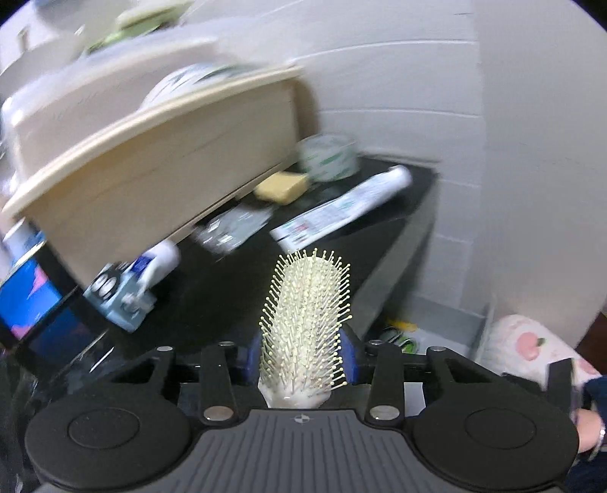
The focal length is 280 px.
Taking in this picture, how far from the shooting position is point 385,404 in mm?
64

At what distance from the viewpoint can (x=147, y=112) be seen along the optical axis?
210mm

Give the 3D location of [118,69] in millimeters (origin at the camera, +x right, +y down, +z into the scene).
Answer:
(-269, -282, 266)

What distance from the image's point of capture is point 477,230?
15.10 inches

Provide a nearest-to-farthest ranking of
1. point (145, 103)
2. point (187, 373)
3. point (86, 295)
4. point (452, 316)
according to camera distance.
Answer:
point (187, 373), point (86, 295), point (145, 103), point (452, 316)

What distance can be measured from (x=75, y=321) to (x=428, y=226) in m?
0.476

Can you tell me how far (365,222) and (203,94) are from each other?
22.0 cm

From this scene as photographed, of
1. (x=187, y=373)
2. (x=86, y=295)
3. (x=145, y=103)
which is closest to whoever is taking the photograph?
(x=187, y=373)

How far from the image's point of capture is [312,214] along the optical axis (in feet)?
0.974

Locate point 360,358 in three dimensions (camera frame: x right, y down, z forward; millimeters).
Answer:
(21, 36, 101)

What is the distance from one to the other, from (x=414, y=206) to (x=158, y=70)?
0.419m

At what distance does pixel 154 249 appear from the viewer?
0.253 metres

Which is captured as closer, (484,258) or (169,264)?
(169,264)

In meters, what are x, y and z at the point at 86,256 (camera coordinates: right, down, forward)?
(-0.231, -0.009, 0.234)

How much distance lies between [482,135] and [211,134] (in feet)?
1.149

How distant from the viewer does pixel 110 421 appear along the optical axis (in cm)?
4.8

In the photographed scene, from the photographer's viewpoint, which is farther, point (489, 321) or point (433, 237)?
point (433, 237)

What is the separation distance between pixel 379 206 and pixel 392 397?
10.11 inches

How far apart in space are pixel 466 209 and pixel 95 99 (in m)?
0.574

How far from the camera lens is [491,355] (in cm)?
36.5

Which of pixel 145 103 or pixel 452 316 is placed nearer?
pixel 145 103

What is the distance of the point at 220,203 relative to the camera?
1.153 ft

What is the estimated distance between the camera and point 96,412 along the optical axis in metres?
0.049
